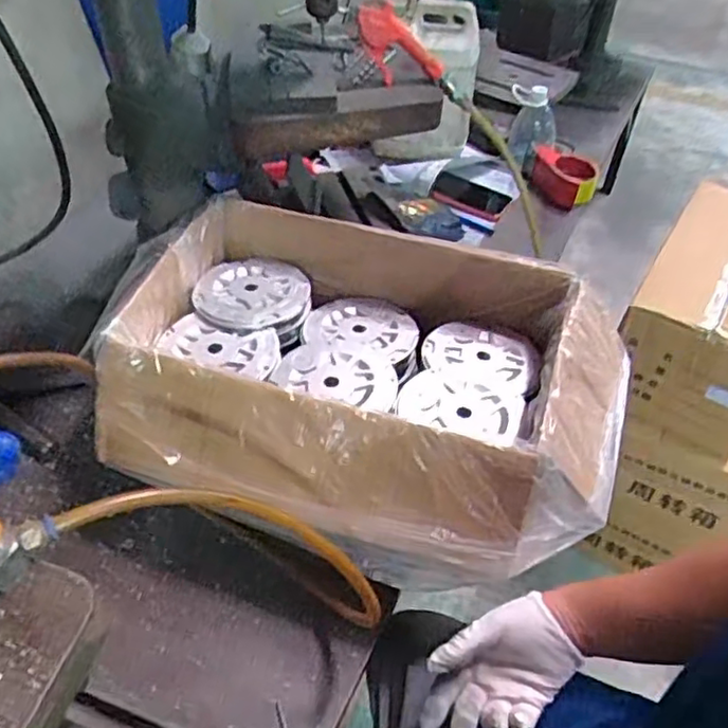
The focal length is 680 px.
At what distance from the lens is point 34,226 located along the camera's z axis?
1331mm

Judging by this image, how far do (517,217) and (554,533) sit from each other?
26.93 inches

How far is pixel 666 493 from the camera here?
119.1cm

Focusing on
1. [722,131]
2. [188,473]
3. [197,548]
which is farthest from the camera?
[722,131]

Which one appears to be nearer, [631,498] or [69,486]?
[69,486]

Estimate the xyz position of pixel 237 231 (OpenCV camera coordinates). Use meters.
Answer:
(-0.161, -0.169, 0.868)

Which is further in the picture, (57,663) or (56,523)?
(56,523)

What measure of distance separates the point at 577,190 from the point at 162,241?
0.715 metres

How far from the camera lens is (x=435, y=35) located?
113.8 cm

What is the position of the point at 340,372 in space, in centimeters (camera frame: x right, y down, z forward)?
(-2.6, 1.0, 74.1)

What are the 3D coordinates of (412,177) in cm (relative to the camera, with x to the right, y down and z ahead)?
(8.4, -32.6, 118.8)

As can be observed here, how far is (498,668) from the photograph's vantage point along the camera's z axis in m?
0.591

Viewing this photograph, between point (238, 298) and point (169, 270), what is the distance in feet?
0.278

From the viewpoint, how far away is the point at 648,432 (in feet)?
3.765

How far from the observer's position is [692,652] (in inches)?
21.43

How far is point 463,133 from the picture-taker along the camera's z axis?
1.187m

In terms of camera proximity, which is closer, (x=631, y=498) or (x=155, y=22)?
(x=155, y=22)

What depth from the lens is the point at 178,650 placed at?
2.233 ft

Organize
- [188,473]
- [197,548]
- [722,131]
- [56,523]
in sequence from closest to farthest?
1. [56,523]
2. [188,473]
3. [197,548]
4. [722,131]

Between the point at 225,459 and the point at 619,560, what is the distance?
976 millimetres

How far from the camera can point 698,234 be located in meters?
1.495

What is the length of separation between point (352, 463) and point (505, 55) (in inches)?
48.99

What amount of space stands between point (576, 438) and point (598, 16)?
1.501 meters
